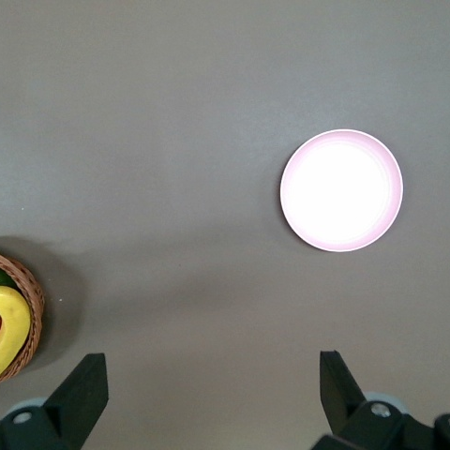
width check, the pink plate vs 100 millimeters: is it wider
=> Yep
